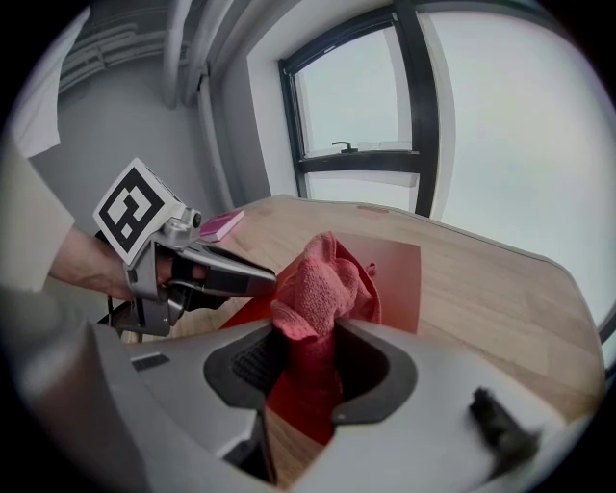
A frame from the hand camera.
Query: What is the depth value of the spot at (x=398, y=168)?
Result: About 23.8 in
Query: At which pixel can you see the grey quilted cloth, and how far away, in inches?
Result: I don't see the grey quilted cloth anywhere in the frame.
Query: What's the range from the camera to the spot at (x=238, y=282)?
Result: About 5.1 in
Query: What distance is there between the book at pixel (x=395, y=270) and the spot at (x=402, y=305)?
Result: About 2.1 in
